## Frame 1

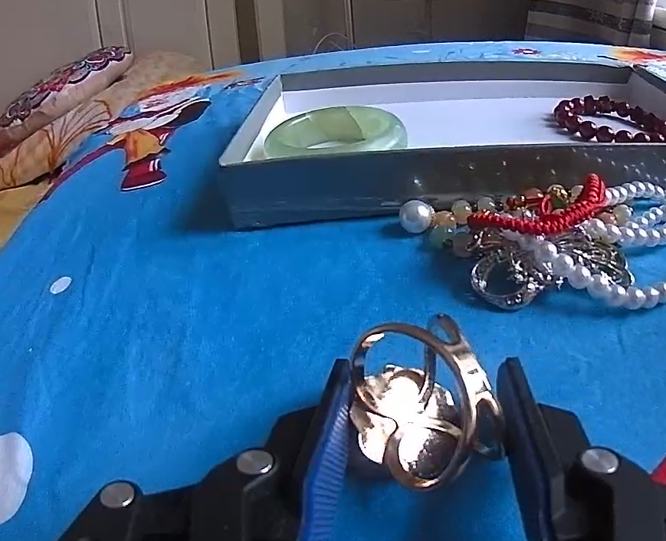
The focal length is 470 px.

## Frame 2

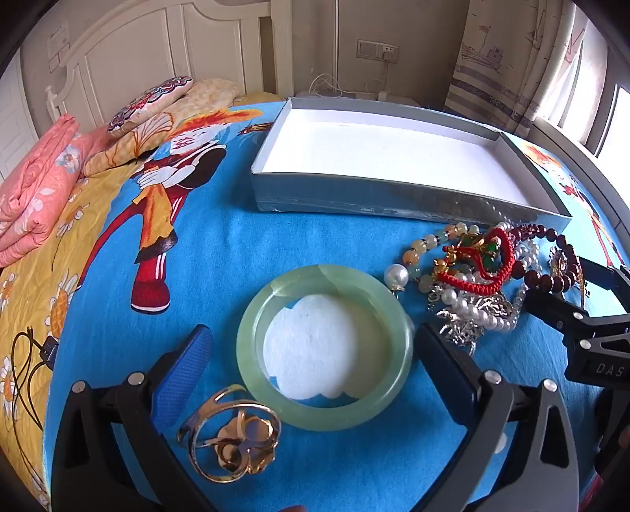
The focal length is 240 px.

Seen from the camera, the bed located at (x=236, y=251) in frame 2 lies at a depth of 14.6 cm.
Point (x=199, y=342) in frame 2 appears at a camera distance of 9.5 cm.
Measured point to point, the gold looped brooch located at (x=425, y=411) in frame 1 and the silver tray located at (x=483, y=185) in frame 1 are 12.5 cm apart.
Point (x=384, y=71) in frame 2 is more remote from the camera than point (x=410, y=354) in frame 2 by 66.9 cm.
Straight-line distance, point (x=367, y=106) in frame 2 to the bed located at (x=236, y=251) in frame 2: 22.8 cm.
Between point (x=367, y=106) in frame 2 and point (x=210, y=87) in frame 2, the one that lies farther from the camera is point (x=210, y=87) in frame 2.
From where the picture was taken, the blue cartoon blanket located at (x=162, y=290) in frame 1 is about 19.0 cm away.
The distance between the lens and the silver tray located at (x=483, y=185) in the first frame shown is 19.7 cm.
